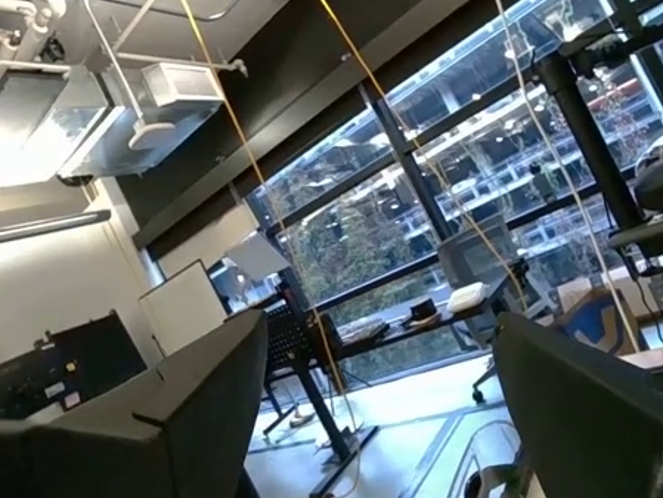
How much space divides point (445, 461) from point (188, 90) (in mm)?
2666

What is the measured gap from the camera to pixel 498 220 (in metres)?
2.806

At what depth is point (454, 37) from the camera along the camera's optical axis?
292.8cm

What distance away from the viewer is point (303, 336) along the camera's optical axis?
2.280m

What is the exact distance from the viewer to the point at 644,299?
2735 mm

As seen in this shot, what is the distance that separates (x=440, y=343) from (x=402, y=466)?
1.090m

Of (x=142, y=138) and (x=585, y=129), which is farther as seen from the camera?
(x=142, y=138)

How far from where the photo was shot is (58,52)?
2567 mm

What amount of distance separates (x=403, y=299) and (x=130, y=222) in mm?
2570

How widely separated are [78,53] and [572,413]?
11.151ft

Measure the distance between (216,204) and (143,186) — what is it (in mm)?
752

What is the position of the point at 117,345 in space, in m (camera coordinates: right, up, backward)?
(-1.438, -0.645, -3.168)

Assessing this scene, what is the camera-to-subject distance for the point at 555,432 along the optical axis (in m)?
0.079

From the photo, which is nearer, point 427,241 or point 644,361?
point 644,361

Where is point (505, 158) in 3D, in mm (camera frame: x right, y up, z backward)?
(1073, 555, -2964)

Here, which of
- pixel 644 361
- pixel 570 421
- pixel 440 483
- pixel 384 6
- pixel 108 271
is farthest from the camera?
pixel 108 271

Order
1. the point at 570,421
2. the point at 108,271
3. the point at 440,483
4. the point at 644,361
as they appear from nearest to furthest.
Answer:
the point at 570,421
the point at 644,361
the point at 440,483
the point at 108,271

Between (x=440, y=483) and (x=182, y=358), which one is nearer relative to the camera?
(x=182, y=358)

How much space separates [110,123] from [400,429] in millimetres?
2642

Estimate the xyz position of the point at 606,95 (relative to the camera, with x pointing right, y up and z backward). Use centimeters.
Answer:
(153.5, 85.8, -268.3)

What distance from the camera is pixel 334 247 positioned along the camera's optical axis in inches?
141.14

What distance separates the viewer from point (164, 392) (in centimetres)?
6.7

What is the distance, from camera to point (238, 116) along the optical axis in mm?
3591
